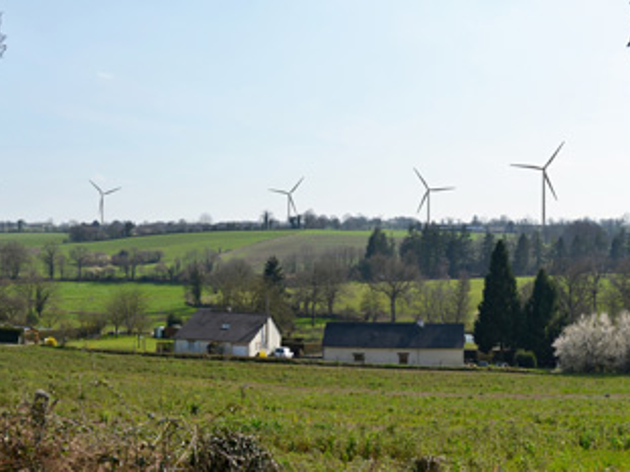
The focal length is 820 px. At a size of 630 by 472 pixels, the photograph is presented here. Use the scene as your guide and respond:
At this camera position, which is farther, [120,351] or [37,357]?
[120,351]

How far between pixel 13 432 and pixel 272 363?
167 ft

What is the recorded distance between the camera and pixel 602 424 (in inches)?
897

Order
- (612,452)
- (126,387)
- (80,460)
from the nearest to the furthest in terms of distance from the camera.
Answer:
(80,460), (612,452), (126,387)

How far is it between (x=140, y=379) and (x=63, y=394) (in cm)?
1229

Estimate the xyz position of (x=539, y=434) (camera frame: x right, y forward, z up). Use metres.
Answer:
(4.98, 19.39, -4.48)

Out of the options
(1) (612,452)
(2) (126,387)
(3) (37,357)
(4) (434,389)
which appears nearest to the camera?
(1) (612,452)

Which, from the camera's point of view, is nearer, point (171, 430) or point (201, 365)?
point (171, 430)

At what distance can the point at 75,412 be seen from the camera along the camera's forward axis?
20.0m

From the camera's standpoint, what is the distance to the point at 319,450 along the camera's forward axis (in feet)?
50.4

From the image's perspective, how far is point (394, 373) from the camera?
54126mm

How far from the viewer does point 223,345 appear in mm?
71732

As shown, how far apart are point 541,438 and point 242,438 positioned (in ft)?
38.5

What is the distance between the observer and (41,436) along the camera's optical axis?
895cm

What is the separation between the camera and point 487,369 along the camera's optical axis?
6210 centimetres

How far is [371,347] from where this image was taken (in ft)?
237

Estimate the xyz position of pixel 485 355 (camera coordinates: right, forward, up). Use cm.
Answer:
(1427, 7288, -1025)

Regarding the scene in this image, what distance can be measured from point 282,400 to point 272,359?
3327cm

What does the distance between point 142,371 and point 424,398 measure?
1820cm

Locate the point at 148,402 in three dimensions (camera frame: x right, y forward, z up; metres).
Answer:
(-5.18, 24.98, -5.20)

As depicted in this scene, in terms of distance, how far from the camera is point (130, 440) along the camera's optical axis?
28.5 feet

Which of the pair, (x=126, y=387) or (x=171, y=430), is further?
(x=126, y=387)

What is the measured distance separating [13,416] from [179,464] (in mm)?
2565
